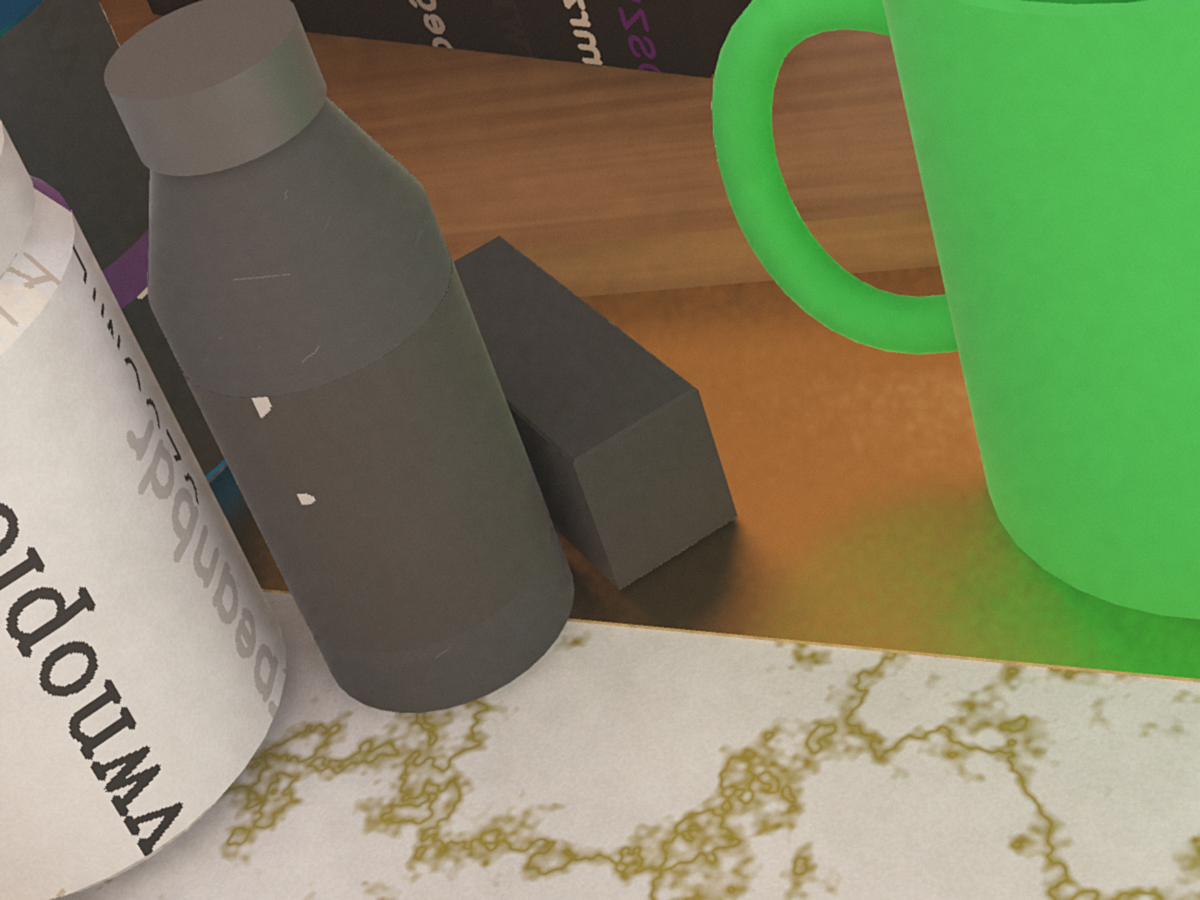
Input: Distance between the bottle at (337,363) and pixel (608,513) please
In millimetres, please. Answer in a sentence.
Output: They're about 66 mm apart.
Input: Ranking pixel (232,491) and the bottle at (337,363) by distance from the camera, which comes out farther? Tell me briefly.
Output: Pixel (232,491).
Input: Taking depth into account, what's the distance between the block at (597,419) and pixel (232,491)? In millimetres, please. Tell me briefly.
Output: Approximately 100 mm.
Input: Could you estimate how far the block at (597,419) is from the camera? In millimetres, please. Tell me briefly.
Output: About 376 mm from the camera.
